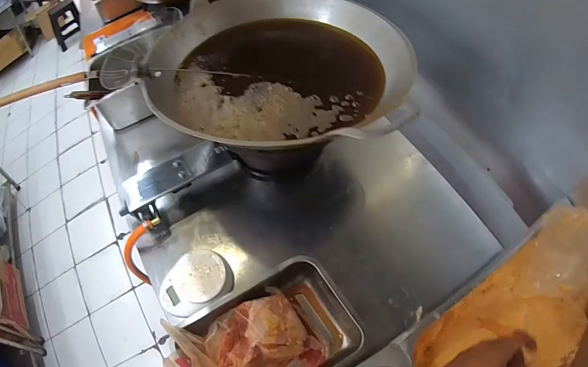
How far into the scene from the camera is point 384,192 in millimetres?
754

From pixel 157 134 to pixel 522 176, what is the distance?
36.79 inches

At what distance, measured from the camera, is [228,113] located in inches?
22.33

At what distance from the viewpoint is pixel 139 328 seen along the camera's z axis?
1338mm

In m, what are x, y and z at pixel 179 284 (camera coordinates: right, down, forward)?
(-0.222, 0.186, 0.600)

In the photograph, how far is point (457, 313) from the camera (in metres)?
0.553

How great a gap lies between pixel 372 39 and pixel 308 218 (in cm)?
41.7

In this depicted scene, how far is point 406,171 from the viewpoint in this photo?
77.5 cm

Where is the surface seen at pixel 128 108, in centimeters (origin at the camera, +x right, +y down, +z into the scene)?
(-43.6, -20.5, 79.9)

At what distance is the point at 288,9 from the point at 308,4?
47 millimetres

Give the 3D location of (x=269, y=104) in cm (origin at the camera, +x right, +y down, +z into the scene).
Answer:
(-4.3, -13.8, 57.5)

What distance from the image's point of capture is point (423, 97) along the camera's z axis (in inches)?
34.30

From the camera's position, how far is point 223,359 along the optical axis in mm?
526

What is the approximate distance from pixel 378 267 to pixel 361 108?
31.8 centimetres

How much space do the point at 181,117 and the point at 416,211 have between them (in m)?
0.530

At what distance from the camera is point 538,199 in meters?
0.686

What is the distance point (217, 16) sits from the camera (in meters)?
0.693

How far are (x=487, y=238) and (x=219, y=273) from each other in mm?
592
